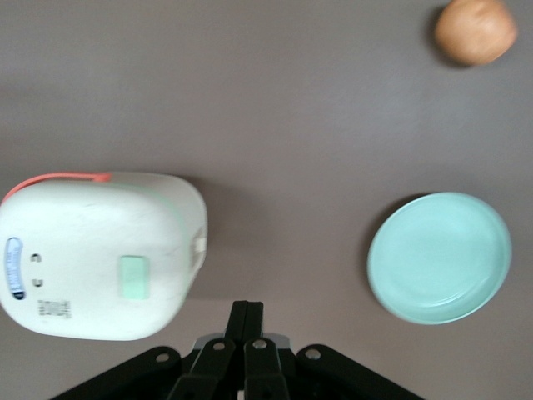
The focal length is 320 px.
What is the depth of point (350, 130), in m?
0.451
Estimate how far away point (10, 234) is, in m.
0.295
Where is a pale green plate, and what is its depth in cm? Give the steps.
Location: (439, 256)
Edge pixels: (377, 295), (502, 220)
Size in pixels = sqrt((502 - 377)^2 + (295 - 220)^2) = 146 px
Real size: about 20.6 cm
Distance = focal length * real size / size in pixels = 320 * 20.6 / 146 = 45.2 cm
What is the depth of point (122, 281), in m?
0.304
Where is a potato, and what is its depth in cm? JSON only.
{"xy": [476, 31], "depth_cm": 37.5}
